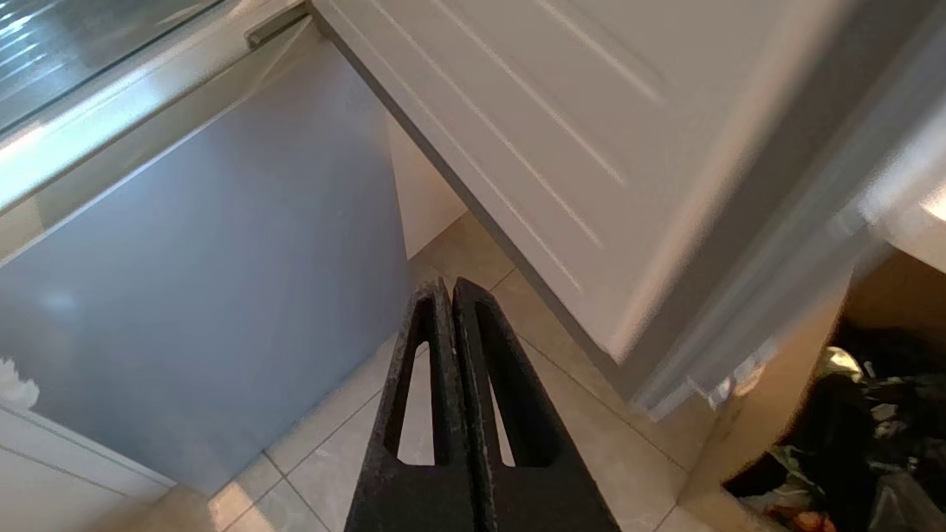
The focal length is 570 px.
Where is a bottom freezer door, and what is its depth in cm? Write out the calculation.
Position in the image: (176, 285)
Endpoints: (50, 419), (389, 149)
Size in pixels = sqrt((389 - 50)^2 + (419 - 149)^2) = 433 px
Actual size ≈ 61.4 cm
Depth = focal length * actual size / size in pixels = 570 * 61.4 / 433 = 80.8 cm
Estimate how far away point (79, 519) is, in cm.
106.7
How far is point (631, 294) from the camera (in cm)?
33.7
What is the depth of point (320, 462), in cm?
124.5
